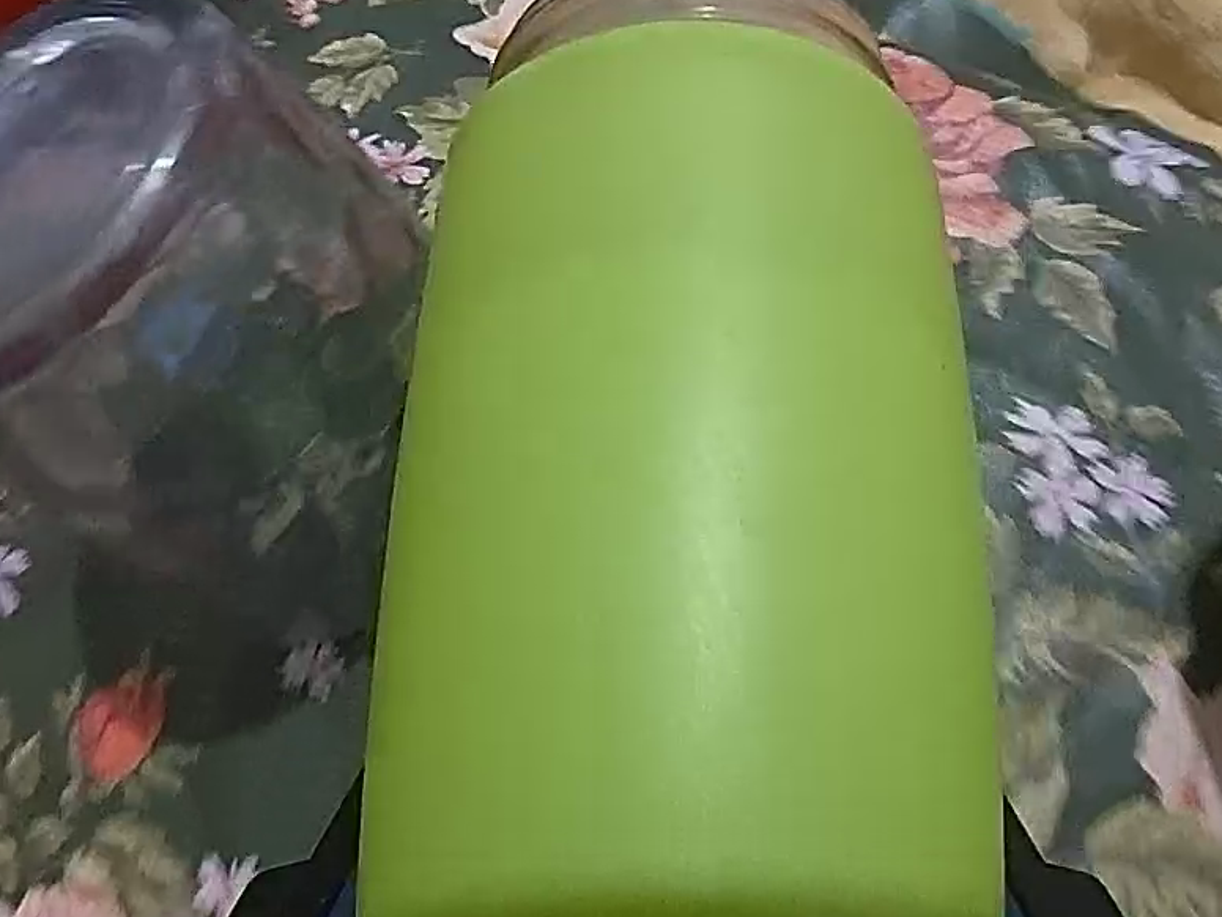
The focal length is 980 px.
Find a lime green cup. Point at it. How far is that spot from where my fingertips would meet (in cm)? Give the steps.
Where the fingertips would meet: pixel (670, 808), depth ≈ 12.9 cm
Lime green cup: pixel (679, 697), depth ≈ 7.4 cm
Forward = object depth − fingertip depth = 7.4 − 12.9 = -5.5 cm
Right of the fingertips ≈ 0.0 cm
Down from the fingertips ≈ -2.4 cm
Straight-line distance = √(forward² + right² + down²) = √((-5.5)² + 0.0² + (-2.4)²) = 6.0 cm
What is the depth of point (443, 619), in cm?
8.3
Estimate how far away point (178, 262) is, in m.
0.08
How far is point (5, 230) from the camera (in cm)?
8.1
